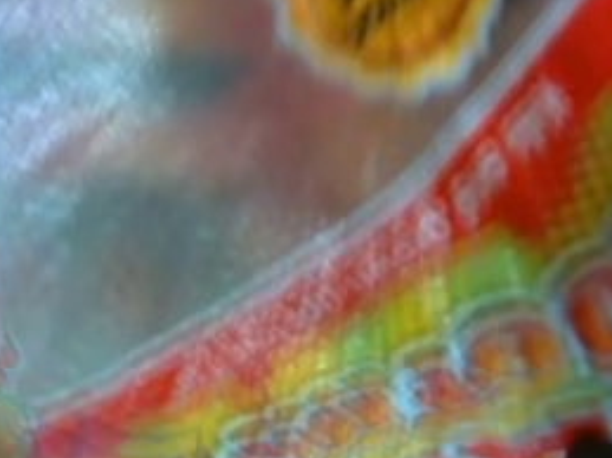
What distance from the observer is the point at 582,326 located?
0.286ft

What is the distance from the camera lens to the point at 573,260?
0.084m

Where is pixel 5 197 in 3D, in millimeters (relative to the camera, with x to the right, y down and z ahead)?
(-37, -4, 91)

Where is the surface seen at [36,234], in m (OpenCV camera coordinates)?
(-0.034, 0.001, 0.092)

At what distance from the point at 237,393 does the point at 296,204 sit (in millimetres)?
29

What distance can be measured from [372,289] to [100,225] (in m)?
0.032

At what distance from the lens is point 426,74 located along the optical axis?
0.260ft

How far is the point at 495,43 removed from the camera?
0.081m

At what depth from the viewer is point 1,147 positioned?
0.088 meters

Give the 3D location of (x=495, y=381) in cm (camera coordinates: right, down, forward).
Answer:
(2.1, 1.7, 9.3)

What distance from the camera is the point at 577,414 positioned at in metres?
0.096

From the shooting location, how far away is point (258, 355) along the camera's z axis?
0.094m

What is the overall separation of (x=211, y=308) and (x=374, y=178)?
2.5 centimetres

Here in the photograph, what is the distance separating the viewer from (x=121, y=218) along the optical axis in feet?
0.288

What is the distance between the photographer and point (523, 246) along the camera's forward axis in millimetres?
83

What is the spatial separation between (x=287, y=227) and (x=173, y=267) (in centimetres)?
1.5

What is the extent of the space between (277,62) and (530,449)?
0.060 metres

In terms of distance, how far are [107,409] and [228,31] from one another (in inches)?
2.23
